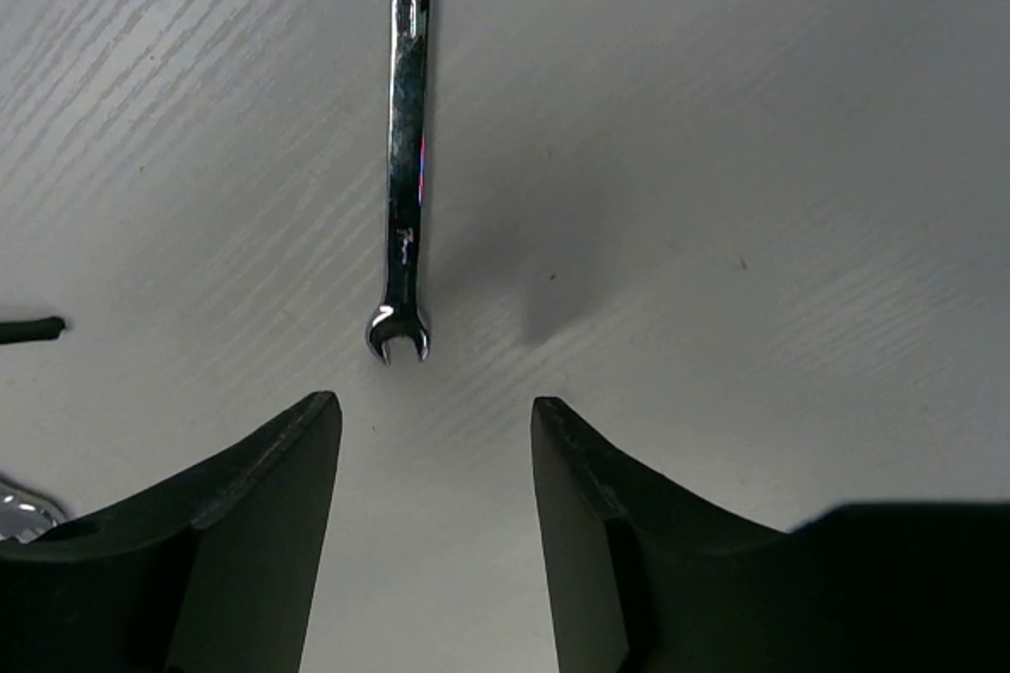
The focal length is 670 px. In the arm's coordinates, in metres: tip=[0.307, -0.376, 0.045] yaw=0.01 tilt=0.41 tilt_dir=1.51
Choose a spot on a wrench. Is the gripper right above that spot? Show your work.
Wrench: at (399, 321)
Going straight down, the gripper lands at: (434, 368)
Gap right in the picture ≈ -0.008 m
Gap up in the picture ≈ 0.014 m
Picture right, in the arm's axes = (cos(yaw), sin(yaw)) = (cos(0.01), sin(0.01)) = (1.000, 0.010)
Picture up, in the arm's axes = (-sin(yaw), cos(yaw)) = (-0.010, 1.000)
Move = gap right · picture right + gap up · picture up = -0.008 · (1.000, 0.010) + 0.014 · (-0.010, 1.000) = (-0.008, 0.014) m
New position = tip + move = (0.307, -0.376) + (-0.008, 0.014) = (0.299, -0.362) m
Distance to move = √((-0.008)² + 0.014²) = 0.016 m
Lined up (within 0.02 m)? 0.016 < 0.02, so yes
